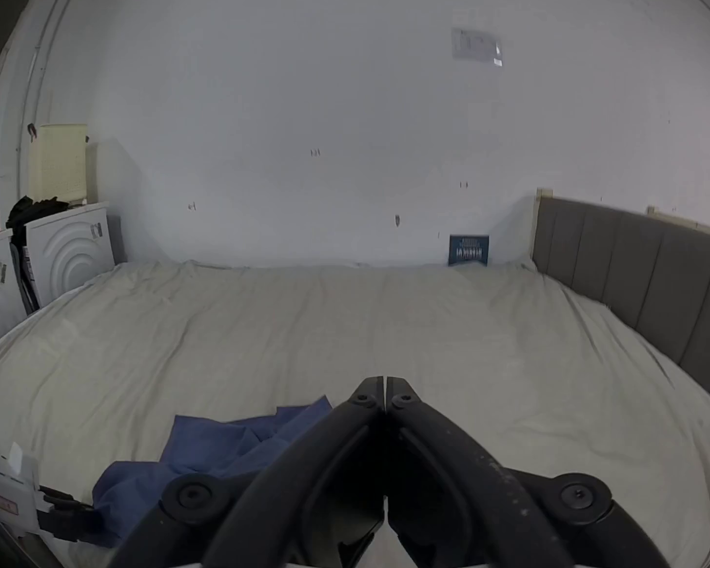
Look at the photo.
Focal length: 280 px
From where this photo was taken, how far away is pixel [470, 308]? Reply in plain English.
In this image, the depth of pixel [470, 308] is roughly 68.7cm.
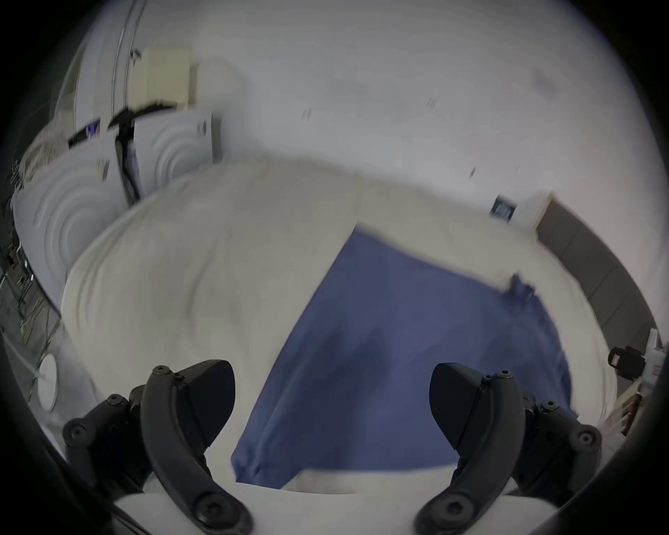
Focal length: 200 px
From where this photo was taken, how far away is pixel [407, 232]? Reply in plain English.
In this image, the depth of pixel [407, 232] is roughly 53.2cm.
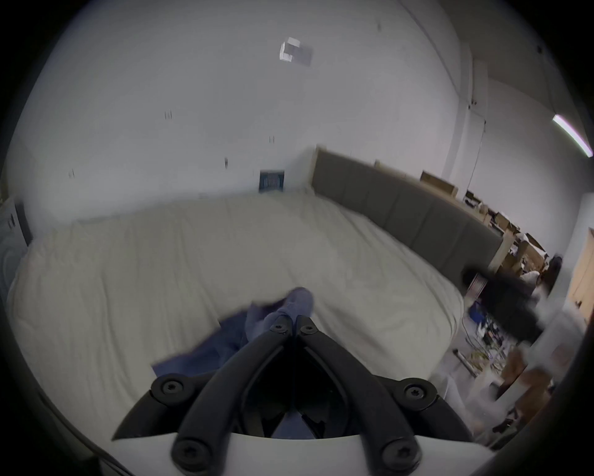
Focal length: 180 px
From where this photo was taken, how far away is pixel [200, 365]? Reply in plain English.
In this image, the depth of pixel [200, 365] is roughly 22.7cm.
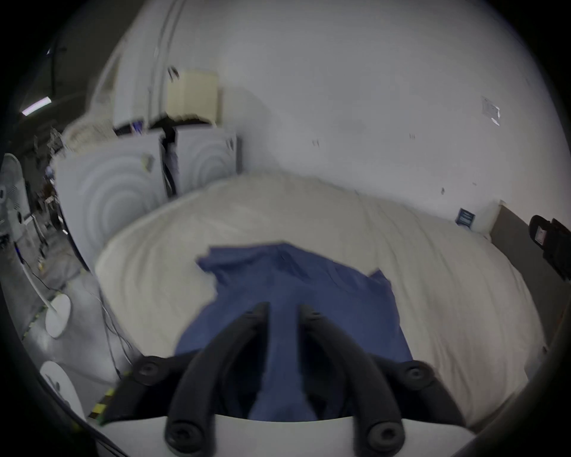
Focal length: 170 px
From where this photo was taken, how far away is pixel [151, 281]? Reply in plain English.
In this image, the depth of pixel [151, 281] is roughly 28.1cm.
